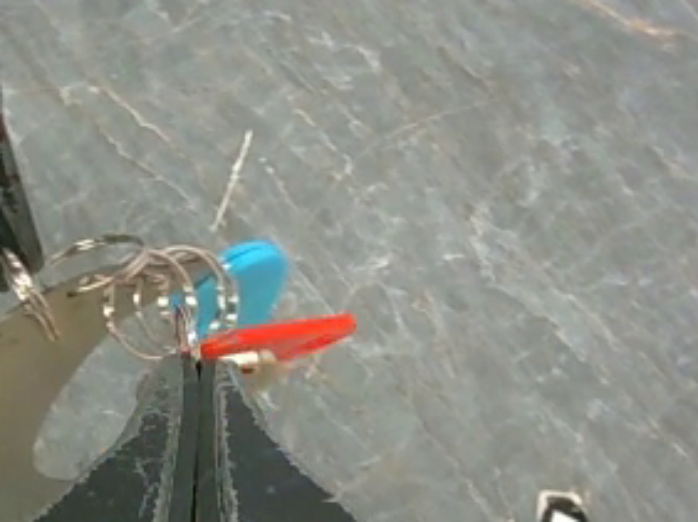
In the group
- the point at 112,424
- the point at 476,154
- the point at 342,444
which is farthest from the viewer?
the point at 476,154

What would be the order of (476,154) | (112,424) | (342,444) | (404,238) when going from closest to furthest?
(112,424) < (342,444) < (404,238) < (476,154)

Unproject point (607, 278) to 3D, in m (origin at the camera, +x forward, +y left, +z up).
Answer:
(0.555, -0.140, -0.009)

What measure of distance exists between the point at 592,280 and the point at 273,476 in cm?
47.4

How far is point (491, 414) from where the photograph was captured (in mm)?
492

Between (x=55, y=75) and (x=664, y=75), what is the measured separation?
15.13 inches

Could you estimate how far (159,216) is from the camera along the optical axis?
1.581 feet

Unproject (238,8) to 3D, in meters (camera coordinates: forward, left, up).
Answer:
(0.561, 0.065, 0.148)

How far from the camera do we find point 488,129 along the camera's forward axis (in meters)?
0.58

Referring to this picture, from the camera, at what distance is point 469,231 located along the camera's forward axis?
21.23 inches

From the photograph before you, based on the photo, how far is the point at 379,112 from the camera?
1.830 ft

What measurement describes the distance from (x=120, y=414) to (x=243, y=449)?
13.38 inches

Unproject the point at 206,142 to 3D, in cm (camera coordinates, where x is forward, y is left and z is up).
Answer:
(51.1, 7.6, 6.3)

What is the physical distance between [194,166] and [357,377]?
0.451 feet

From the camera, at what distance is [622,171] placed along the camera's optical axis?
595 mm

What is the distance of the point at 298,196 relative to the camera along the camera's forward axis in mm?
514

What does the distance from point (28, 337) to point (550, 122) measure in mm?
473

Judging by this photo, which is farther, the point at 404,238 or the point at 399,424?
the point at 404,238

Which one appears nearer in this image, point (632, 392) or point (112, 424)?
point (112, 424)

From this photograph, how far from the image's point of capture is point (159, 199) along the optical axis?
48.6 centimetres

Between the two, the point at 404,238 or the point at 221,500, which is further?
the point at 404,238

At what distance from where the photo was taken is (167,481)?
0.10 m

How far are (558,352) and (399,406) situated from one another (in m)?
0.10
